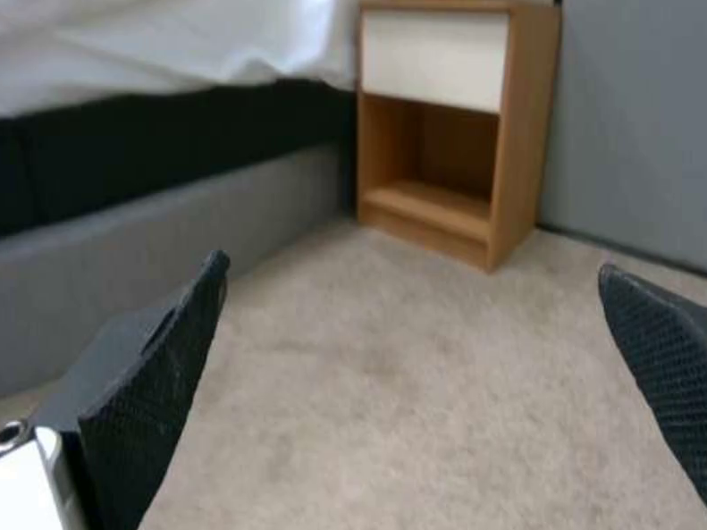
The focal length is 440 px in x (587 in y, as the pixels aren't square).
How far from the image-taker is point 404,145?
120.0cm

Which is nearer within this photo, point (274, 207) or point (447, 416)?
point (447, 416)

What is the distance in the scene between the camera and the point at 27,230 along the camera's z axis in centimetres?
64.0

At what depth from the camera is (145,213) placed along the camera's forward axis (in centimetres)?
73.6

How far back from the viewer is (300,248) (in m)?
1.053

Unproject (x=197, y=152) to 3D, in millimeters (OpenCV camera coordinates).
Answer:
(-278, -150, 805)

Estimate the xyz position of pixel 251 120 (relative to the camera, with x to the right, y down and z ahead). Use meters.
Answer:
(-0.199, -0.212, 0.882)

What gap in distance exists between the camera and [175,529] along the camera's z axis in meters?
0.489

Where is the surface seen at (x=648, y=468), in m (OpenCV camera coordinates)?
(0.374, 0.194, 0.522)

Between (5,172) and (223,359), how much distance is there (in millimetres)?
341

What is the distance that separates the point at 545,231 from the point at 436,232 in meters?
0.330

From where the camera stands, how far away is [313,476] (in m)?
0.534

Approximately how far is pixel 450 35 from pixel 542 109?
288mm

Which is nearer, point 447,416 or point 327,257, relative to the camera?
point 447,416

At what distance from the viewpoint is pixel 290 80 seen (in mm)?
936

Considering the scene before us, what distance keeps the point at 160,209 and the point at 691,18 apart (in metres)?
1.053

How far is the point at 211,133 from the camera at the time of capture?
818 millimetres

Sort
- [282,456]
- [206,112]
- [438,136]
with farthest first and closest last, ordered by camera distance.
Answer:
[438,136]
[206,112]
[282,456]

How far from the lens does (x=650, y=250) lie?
989 millimetres

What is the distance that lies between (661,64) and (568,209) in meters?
0.308

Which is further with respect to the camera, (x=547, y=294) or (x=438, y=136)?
(x=438, y=136)

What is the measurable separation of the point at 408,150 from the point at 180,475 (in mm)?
882

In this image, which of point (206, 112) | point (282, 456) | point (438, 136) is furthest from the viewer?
point (438, 136)
